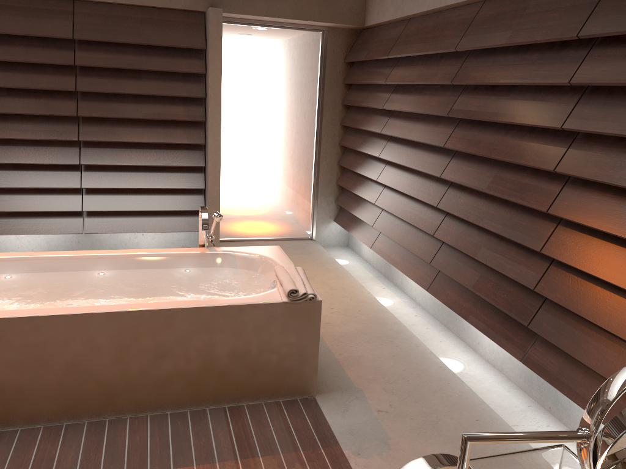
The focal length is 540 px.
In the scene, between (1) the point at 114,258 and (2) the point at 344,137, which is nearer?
(1) the point at 114,258

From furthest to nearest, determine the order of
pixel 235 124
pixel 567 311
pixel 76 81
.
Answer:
pixel 235 124 > pixel 76 81 > pixel 567 311

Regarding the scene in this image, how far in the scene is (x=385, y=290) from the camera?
4.32m

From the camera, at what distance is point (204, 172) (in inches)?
186

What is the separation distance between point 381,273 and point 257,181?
1.46 meters

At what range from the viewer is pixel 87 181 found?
437 centimetres

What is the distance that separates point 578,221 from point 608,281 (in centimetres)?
29

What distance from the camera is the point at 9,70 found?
4050 millimetres

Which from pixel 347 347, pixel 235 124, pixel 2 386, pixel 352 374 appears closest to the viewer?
pixel 2 386

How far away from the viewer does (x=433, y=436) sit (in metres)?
2.37

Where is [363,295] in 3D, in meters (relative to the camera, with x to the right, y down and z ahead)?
(0.37, 0.45, 3.98)

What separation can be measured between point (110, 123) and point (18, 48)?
2.66 ft

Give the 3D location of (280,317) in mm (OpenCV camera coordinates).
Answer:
(-146, 380, 2469)

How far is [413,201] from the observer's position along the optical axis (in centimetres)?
389

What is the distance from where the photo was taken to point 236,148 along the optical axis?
16.3 ft

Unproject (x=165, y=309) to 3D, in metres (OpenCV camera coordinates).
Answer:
(-0.63, 0.32, 2.31)

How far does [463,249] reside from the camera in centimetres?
315

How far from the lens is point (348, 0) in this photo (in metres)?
4.62

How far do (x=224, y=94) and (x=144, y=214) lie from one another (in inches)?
50.0

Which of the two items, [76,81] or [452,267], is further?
[76,81]

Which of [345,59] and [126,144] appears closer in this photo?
[126,144]

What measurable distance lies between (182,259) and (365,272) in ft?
6.69

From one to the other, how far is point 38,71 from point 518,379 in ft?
13.0
